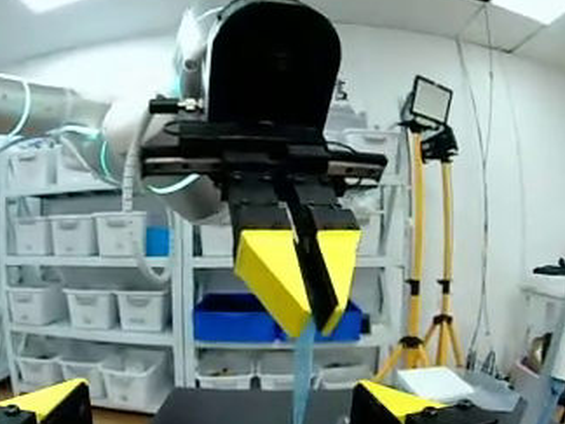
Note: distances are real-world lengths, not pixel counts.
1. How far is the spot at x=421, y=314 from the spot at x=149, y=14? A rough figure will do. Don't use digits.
Nine feet.
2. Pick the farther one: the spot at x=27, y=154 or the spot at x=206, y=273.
The spot at x=206, y=273.
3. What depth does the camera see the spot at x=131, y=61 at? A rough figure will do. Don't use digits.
Eight feet.
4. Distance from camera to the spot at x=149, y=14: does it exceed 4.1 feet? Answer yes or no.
Yes.
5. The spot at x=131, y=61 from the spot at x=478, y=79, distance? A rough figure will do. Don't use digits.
Nine feet.
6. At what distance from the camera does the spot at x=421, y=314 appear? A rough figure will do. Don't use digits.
Eight feet.
